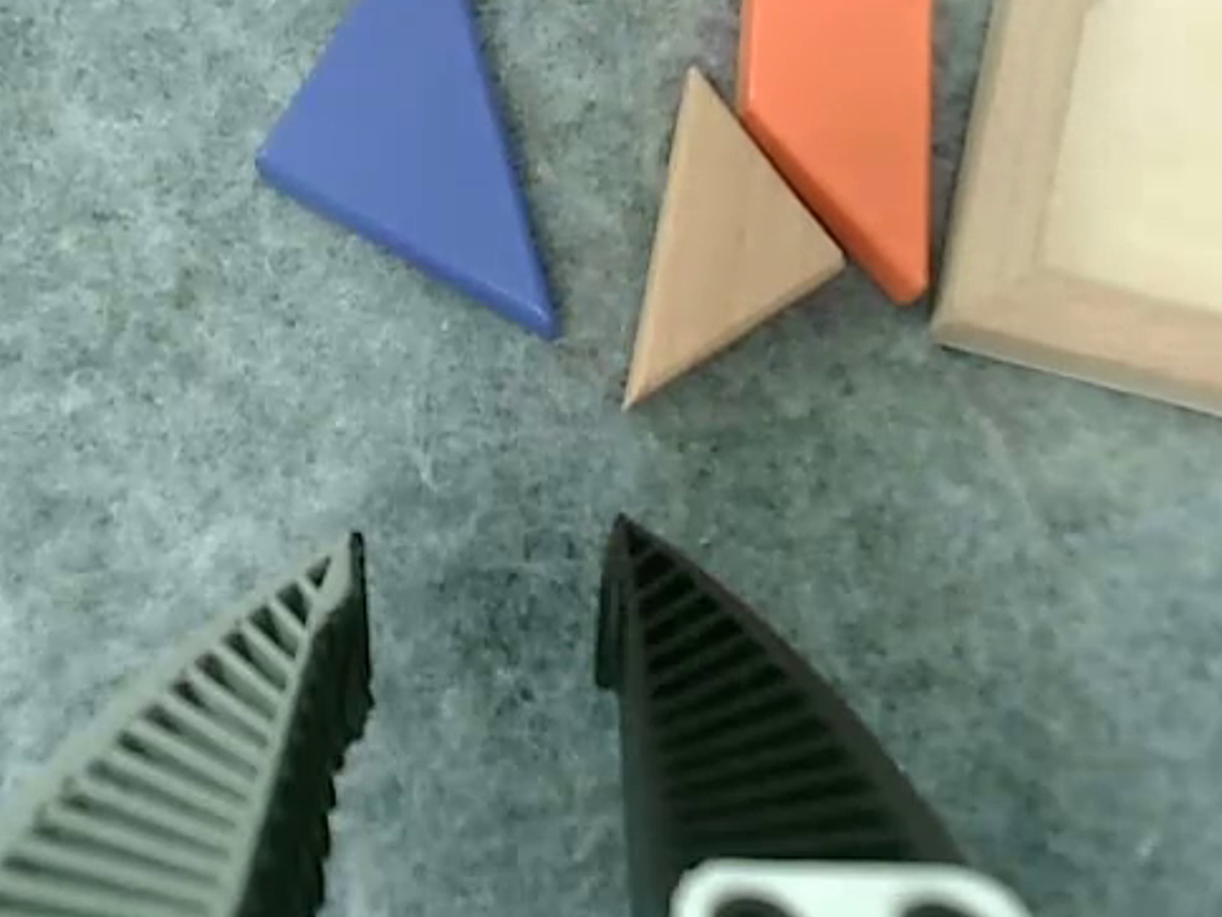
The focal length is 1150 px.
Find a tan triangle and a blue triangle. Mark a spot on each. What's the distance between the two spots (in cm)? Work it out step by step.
Tan triangle: at (741, 248), depth ≈ 15.1 cm
Blue triangle: at (387, 145), depth ≈ 15.5 cm
Offset across the image ≈ 4.9 cm
Depth offset = 15.5 - 15.1 = 0.4 cm
Distance = sqrt(offset across the image^2 + depth offset^2) = sqrt(4.9^2 + 0.4^2) = 4.9 cm
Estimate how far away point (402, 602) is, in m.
0.15
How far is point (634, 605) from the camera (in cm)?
11.3
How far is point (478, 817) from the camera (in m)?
0.15
